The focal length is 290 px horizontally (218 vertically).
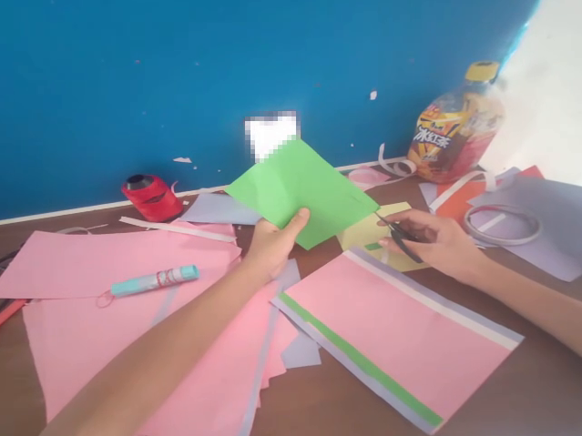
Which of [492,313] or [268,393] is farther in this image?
[492,313]

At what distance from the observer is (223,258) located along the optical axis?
1.307 ft

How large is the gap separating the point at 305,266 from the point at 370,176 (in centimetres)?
25.1

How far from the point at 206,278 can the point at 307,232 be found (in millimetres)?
158

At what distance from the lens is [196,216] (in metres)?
0.47

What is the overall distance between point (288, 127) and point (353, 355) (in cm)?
38.8

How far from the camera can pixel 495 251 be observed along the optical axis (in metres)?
0.38

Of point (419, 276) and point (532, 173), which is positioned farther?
point (532, 173)

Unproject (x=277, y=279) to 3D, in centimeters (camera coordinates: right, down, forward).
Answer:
(-1.8, 10.6, 36.2)

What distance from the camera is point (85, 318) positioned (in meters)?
0.34

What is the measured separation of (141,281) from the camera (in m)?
0.35

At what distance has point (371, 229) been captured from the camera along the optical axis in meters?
0.41

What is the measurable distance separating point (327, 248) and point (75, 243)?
0.39 meters

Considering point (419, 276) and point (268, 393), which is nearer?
point (268, 393)

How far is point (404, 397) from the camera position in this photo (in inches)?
9.76

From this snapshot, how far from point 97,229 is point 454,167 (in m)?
0.58

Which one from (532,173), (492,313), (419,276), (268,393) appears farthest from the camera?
(532,173)

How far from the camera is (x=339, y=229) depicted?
0.37 m

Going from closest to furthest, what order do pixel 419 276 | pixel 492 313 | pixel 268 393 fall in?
pixel 268 393 → pixel 492 313 → pixel 419 276

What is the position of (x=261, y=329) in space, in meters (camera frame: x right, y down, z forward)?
(-0.034, 0.168, 0.313)

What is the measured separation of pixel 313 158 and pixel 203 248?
229 millimetres

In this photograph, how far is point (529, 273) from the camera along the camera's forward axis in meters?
0.35

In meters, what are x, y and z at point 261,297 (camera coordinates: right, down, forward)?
(-0.037, 0.131, 0.344)
